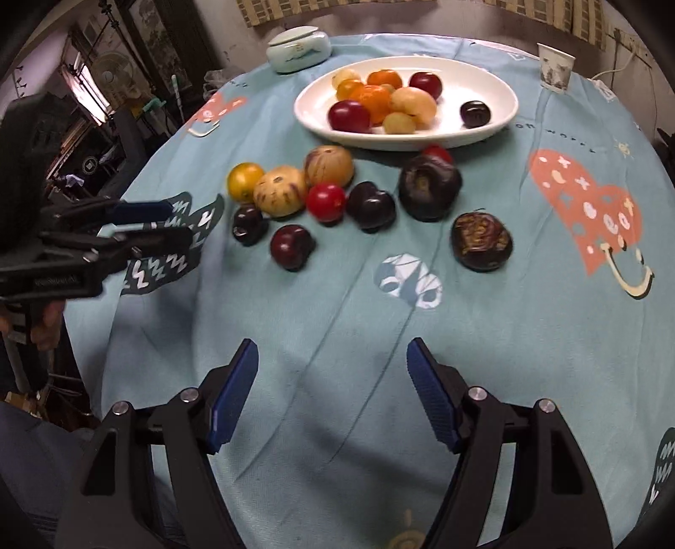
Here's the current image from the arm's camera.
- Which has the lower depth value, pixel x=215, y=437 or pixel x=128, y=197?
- Pixel x=215, y=437.
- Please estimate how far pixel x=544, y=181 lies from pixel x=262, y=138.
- 12.3 inches.
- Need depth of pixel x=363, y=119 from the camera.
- 7.7 inches.
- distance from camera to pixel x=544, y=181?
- 6.3 inches.
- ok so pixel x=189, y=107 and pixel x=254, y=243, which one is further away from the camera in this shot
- Pixel x=189, y=107.
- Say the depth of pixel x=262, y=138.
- 11.1 inches.
